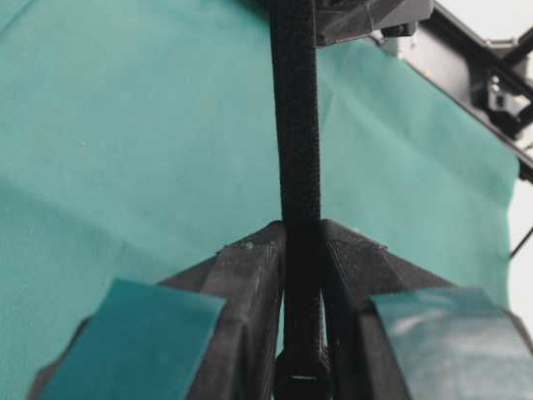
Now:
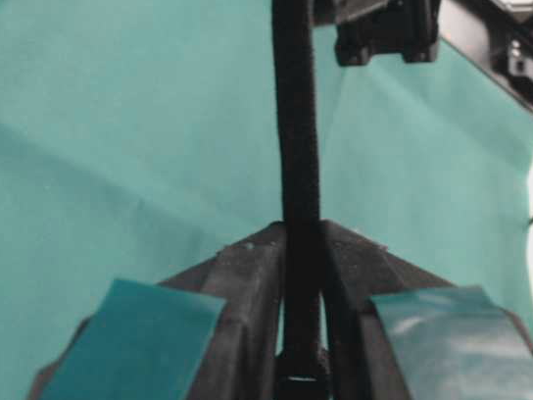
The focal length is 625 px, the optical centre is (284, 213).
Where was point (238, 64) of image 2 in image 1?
[221, 106]
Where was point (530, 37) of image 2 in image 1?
[510, 73]
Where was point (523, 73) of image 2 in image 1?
[503, 107]
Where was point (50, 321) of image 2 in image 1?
[33, 364]
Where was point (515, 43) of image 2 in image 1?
[495, 79]
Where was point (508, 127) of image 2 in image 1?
[488, 162]
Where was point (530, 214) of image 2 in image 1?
[511, 246]
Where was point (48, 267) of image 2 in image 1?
[32, 310]
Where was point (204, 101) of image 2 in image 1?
[187, 143]
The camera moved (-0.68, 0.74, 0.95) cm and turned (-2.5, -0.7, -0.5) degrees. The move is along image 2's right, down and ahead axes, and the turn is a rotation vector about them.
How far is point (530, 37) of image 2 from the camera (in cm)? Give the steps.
Match in image 1: (510, 73)
Lens distortion: small
Corrected for the turn = (510, 73) rotated by (2.5, 0.7, 0.5) degrees = (523, 45)
Parallax in y = 45 - 37 = 8 px, too small to triangulate
Estimated depth ≈ 80.8 cm
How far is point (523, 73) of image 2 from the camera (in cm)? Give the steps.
Match in image 1: (503, 107)
Lens distortion: small
Corrected for the turn = (503, 107) rotated by (2.5, 0.7, 0.5) degrees = (515, 80)
Parallax in x = 515 - 523 = -8 px, too small to triangulate
Estimated depth ≈ 76.3 cm
